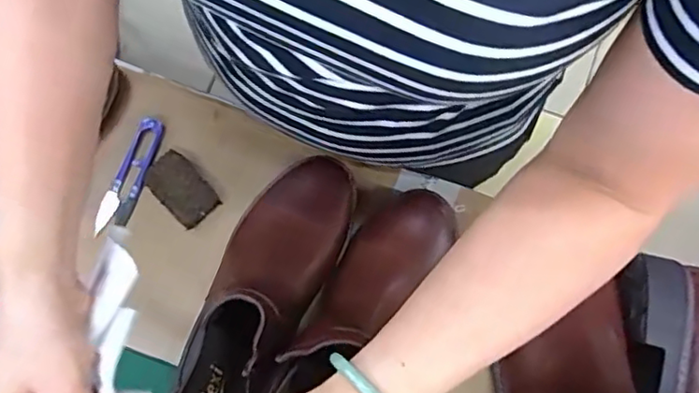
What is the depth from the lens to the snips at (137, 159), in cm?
57.5
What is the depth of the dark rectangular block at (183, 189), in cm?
57.0
